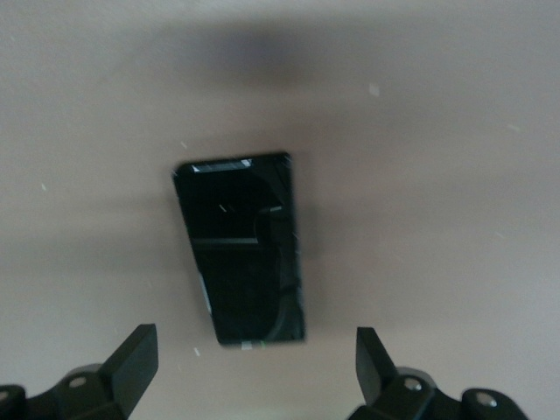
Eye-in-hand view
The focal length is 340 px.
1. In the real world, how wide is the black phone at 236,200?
7.0 cm.
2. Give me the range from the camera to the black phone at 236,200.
20.9 cm.
